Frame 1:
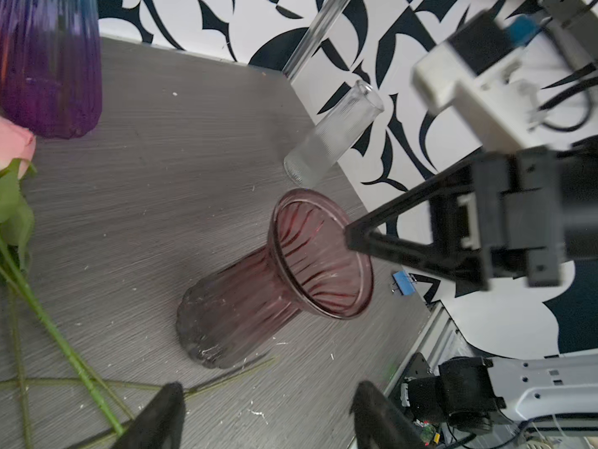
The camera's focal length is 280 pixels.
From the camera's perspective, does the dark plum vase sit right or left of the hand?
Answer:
Left
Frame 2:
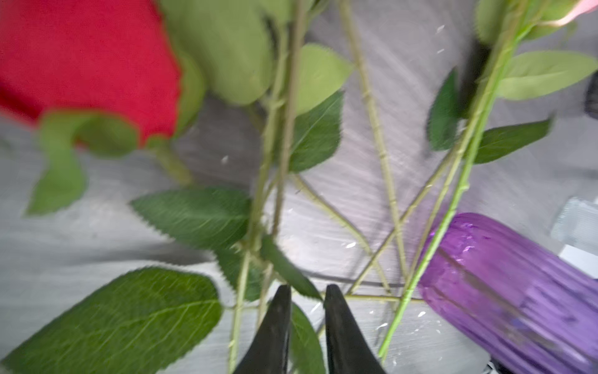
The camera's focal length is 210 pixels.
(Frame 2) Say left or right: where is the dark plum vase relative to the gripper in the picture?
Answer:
Right
